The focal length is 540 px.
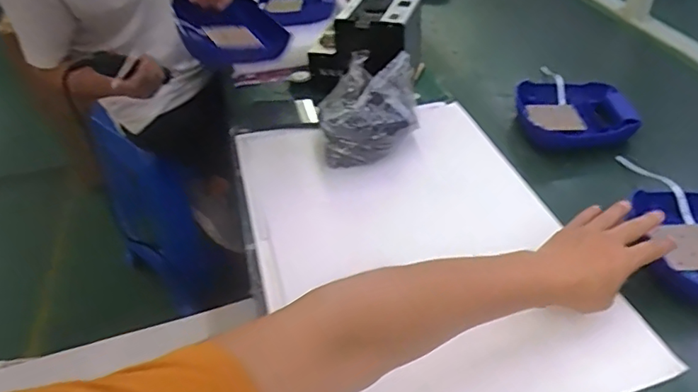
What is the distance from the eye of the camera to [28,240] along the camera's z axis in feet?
6.284

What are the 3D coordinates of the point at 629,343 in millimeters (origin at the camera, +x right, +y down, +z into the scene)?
(290, 152, 554)

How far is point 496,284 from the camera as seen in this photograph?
1.614 ft

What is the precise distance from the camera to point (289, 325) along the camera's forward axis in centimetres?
39.4

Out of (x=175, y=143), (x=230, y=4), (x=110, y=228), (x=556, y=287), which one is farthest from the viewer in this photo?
(x=110, y=228)

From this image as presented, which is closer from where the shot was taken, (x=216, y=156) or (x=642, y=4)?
(x=642, y=4)

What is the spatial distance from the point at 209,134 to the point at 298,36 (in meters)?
0.327

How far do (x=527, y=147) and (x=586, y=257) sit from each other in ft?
1.305

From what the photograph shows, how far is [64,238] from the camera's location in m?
1.911

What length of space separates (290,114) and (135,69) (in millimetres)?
279

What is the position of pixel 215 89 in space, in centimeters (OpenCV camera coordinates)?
(-29.8, -23.8, 119.7)

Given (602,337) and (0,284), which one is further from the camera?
(0,284)

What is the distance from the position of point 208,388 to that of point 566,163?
733mm

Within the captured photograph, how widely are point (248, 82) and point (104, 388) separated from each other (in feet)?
2.801

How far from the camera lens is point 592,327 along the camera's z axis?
568 mm

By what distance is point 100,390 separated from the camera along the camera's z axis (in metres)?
0.287

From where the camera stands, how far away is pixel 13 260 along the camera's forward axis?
1918 mm

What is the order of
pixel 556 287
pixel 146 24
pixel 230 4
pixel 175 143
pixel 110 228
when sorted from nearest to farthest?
pixel 556 287 < pixel 230 4 < pixel 146 24 < pixel 175 143 < pixel 110 228

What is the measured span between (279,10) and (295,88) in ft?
0.911

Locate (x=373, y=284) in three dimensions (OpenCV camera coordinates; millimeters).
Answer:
(20, 72, 437)

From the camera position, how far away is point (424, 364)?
0.544m

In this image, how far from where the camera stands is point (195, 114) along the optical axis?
1.260 meters

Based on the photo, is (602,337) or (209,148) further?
(209,148)
